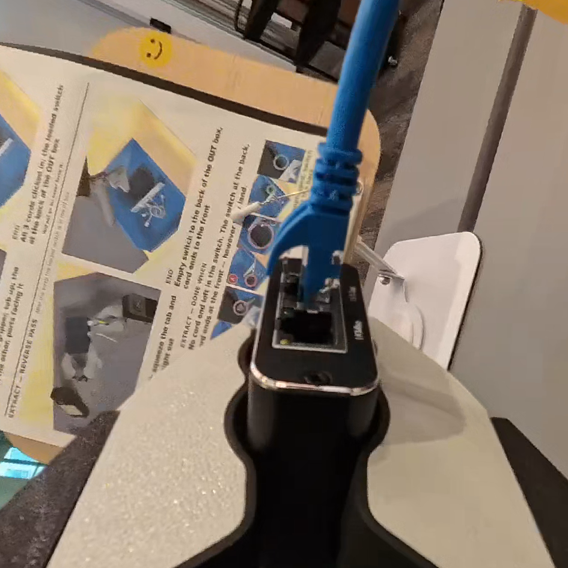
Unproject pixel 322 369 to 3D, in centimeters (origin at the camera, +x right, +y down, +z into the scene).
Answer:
(0.7, 1.5, 7.8)

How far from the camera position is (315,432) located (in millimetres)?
79

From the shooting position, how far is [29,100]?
1.321 ft

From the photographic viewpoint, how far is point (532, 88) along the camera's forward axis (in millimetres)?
438

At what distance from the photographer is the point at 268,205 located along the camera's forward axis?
0.385 metres

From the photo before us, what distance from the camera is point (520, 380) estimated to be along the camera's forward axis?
338 mm

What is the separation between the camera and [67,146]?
39.5cm

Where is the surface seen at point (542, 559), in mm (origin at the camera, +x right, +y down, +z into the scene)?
(36, 39, 61)

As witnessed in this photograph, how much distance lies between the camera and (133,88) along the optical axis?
0.396 metres

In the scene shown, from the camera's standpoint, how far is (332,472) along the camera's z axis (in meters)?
0.082

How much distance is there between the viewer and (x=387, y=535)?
6.4cm

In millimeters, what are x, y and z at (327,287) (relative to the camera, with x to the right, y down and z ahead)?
(9, 2, 99)

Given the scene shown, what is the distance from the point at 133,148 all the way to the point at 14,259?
0.407 feet
